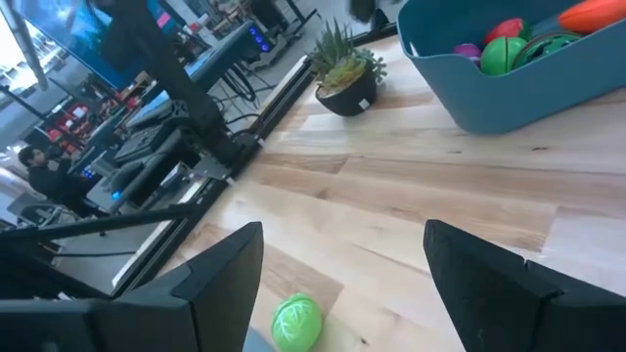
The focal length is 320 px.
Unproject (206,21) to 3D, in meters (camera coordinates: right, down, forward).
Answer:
(-1.574, -2.308, 4.636)

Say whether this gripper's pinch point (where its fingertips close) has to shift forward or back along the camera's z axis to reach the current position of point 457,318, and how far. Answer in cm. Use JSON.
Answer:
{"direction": "back", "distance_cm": 2.3}

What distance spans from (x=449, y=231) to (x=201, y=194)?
0.621 meters

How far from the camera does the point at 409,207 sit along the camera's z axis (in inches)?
13.22

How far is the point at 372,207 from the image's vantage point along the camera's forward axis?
1.210 ft

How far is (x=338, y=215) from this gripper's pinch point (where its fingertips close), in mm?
287

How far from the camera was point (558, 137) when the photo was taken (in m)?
0.284

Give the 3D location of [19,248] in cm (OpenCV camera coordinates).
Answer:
(-44.5, 10.7, 47.4)

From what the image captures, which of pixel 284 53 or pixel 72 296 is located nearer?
pixel 72 296

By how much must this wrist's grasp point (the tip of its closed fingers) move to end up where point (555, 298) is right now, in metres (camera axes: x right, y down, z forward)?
(0.033, 0.003, -0.053)

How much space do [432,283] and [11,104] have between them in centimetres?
471.6

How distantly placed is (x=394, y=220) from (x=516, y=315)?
0.277 meters

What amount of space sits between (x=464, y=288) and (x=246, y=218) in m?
0.473

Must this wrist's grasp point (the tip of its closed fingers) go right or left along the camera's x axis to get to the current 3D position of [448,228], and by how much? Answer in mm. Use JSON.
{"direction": "right", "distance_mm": 30}

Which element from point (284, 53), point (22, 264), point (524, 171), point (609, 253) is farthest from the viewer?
point (284, 53)

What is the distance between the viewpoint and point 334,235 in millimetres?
378

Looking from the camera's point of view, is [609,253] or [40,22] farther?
[40,22]

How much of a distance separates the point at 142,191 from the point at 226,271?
3.204 feet

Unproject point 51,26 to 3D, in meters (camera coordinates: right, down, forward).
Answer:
(-0.947, -0.545, 1.133)

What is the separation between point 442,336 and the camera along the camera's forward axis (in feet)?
0.776

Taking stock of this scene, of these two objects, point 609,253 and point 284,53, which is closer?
point 609,253

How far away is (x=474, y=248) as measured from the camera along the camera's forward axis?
8.0 cm

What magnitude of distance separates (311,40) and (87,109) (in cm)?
279.0

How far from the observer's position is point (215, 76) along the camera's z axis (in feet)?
3.499

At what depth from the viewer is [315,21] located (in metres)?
4.745

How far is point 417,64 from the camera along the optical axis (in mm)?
293

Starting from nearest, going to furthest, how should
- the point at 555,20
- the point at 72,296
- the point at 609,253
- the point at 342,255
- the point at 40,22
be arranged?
the point at 609,253, the point at 342,255, the point at 555,20, the point at 72,296, the point at 40,22
